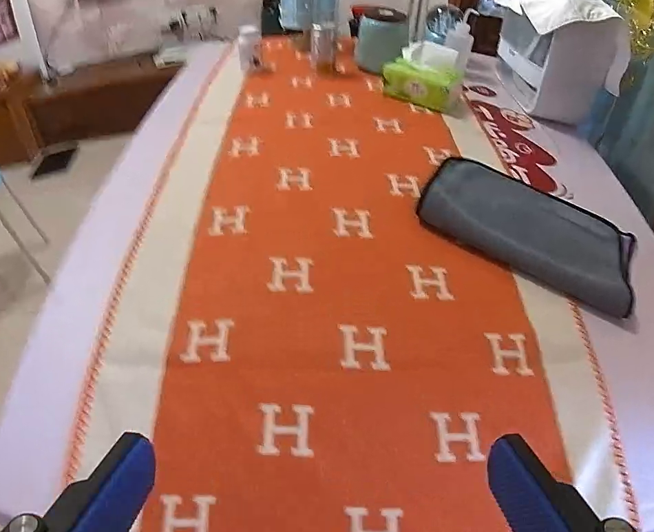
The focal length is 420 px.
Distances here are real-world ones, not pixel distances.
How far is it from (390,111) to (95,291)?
0.57 meters

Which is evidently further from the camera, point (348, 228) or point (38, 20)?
point (38, 20)

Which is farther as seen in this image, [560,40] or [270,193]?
[560,40]

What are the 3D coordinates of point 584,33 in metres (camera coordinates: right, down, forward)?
(0.475, -0.453, 0.599)

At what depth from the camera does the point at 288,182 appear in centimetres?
56.6

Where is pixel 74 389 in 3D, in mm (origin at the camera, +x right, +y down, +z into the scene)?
(-248, 114, 350)

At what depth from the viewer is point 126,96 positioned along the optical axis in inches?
77.38

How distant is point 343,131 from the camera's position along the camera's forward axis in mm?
668

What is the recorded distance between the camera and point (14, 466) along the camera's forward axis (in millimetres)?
288

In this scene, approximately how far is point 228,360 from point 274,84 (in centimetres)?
62.2

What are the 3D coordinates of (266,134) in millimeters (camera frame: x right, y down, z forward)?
(-96, -215, 660)

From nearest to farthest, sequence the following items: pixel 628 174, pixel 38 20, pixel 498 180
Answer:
pixel 498 180 → pixel 628 174 → pixel 38 20

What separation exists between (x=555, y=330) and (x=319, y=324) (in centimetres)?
25.8

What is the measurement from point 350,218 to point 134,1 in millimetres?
2291

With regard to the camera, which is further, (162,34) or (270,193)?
(162,34)

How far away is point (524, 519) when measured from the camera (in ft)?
0.27

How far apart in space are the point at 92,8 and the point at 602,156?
2.57 m

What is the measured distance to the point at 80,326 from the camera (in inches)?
15.79

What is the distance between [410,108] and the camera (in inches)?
29.13

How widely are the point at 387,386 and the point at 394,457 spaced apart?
2.63 inches

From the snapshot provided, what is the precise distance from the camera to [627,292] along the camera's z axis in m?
0.42

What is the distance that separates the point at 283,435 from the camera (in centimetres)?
33.2

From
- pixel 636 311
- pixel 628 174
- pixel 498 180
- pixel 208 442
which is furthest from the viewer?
pixel 628 174
